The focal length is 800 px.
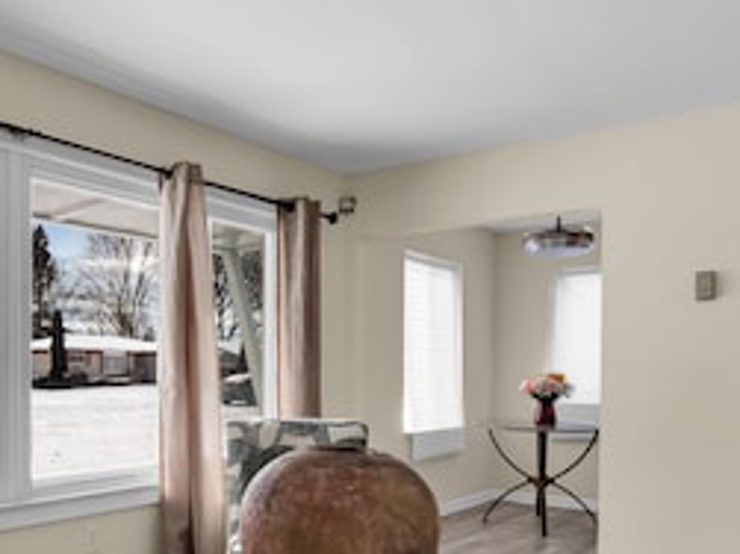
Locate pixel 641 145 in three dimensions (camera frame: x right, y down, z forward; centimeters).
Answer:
(127, -60, 434)

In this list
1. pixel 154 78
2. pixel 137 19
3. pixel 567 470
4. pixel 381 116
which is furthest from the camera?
pixel 567 470

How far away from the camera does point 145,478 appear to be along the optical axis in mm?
3627

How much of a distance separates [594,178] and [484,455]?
10.1 feet

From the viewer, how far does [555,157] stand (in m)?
4.57

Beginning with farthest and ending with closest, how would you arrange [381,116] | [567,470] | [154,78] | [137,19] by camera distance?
[567,470]
[381,116]
[154,78]
[137,19]

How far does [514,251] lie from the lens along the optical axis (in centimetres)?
709

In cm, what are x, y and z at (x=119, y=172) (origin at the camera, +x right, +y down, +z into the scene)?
(-116, -46, 359)

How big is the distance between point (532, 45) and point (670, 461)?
207 centimetres

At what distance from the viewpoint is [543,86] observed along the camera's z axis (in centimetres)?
383

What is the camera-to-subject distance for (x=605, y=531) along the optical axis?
4178 mm

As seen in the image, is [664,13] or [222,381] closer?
[664,13]

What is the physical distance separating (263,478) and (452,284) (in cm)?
523

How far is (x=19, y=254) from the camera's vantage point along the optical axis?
310cm

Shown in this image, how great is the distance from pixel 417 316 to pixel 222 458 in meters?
2.64

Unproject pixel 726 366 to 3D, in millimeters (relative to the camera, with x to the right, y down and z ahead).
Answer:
(1596, 455, 3991)

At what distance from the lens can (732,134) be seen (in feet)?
13.6

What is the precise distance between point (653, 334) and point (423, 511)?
3.04 m

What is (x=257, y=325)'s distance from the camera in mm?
4571

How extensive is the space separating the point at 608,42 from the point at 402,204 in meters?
1.85

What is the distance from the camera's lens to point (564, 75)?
3709mm

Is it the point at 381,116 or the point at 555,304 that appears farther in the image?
the point at 555,304

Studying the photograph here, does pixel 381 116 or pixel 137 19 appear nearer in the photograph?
pixel 137 19
